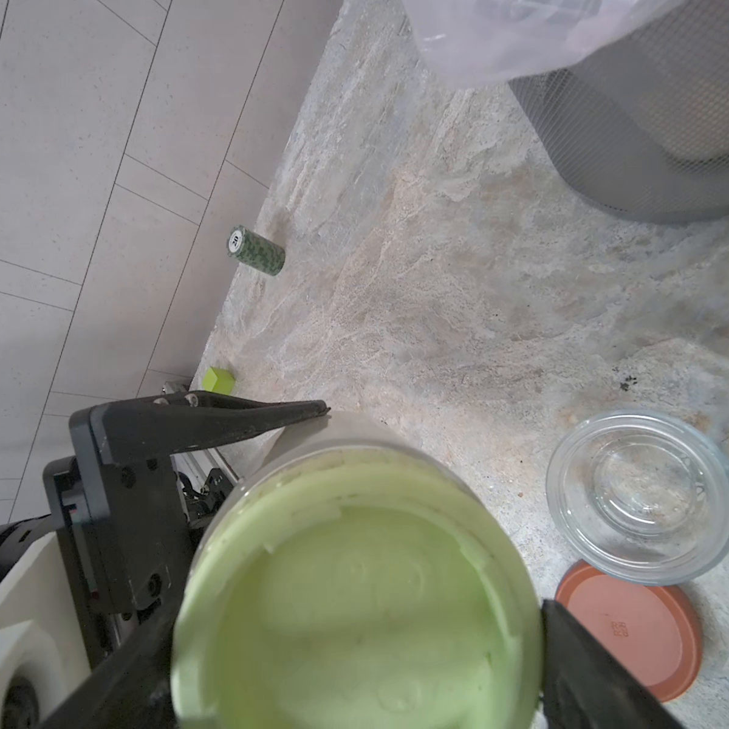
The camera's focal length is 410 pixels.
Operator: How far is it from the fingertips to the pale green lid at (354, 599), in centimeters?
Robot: about 0.4 centimetres
